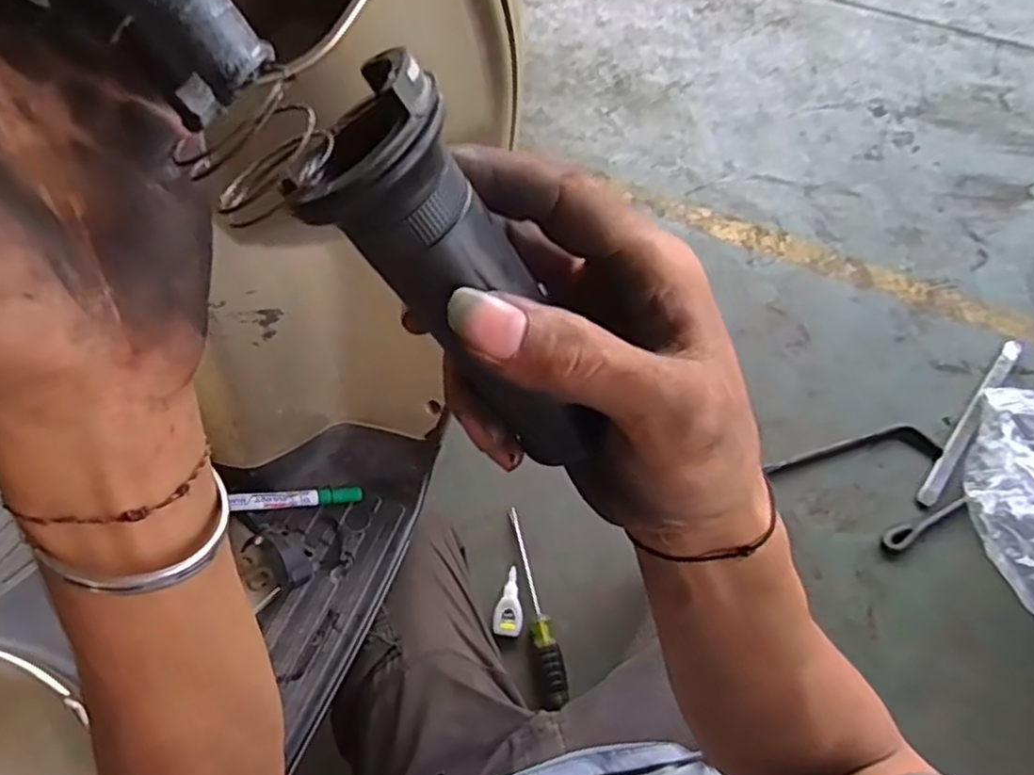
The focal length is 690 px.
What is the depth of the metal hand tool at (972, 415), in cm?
93.4
